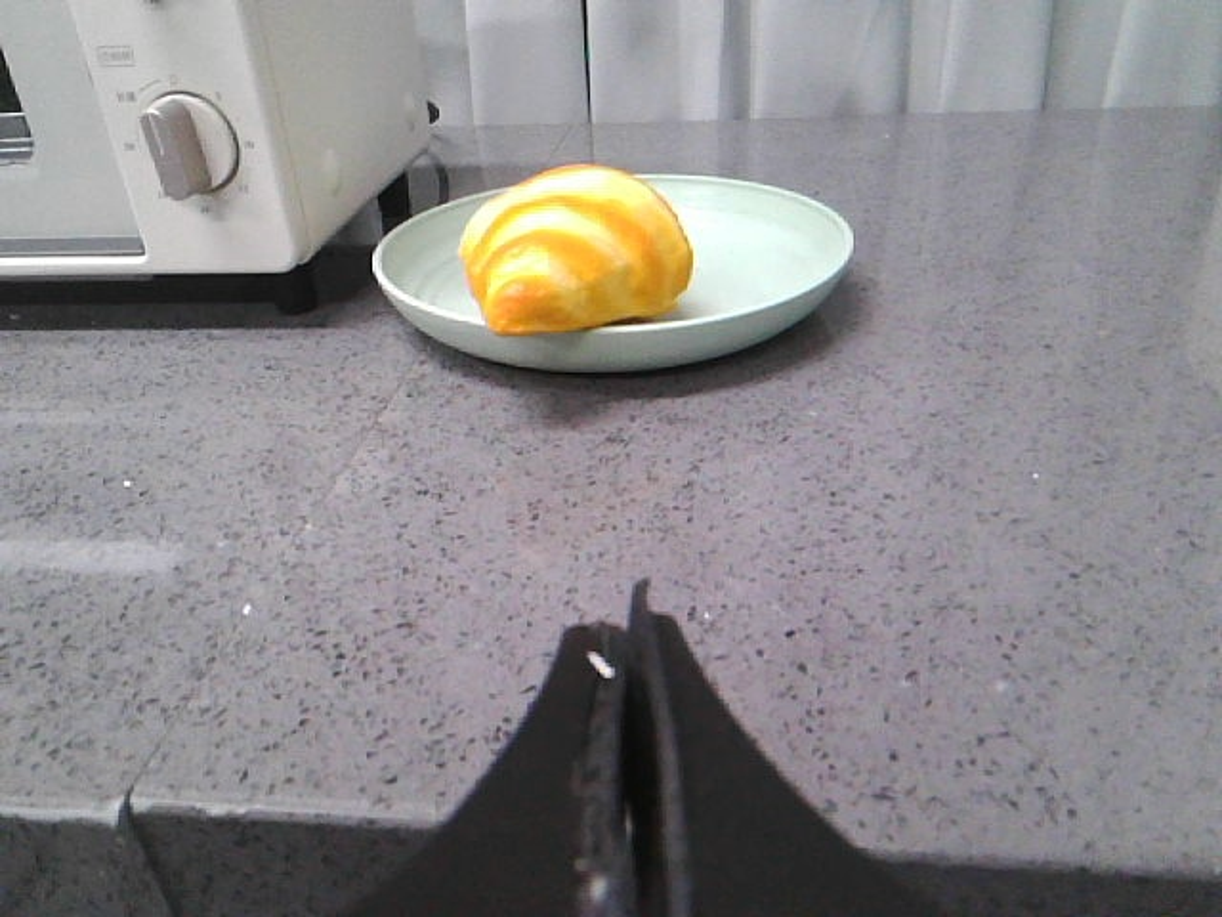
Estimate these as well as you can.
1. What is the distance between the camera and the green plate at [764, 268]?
approximately 16.1 inches
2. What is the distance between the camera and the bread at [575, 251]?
approximately 11.7 inches
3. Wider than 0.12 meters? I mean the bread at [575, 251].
no
